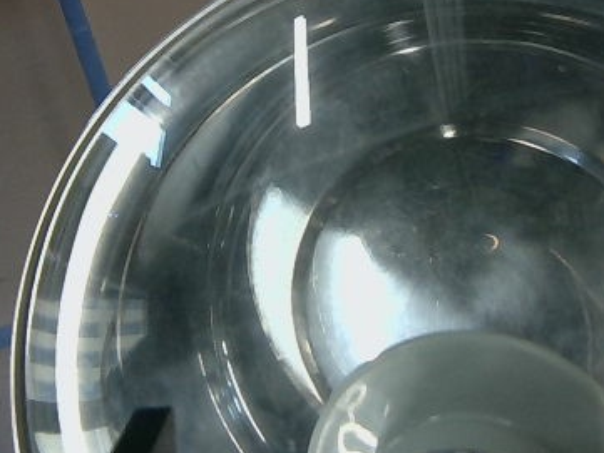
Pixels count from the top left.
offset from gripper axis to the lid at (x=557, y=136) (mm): right: 62, up: 49
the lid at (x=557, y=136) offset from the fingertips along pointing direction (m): 0.11
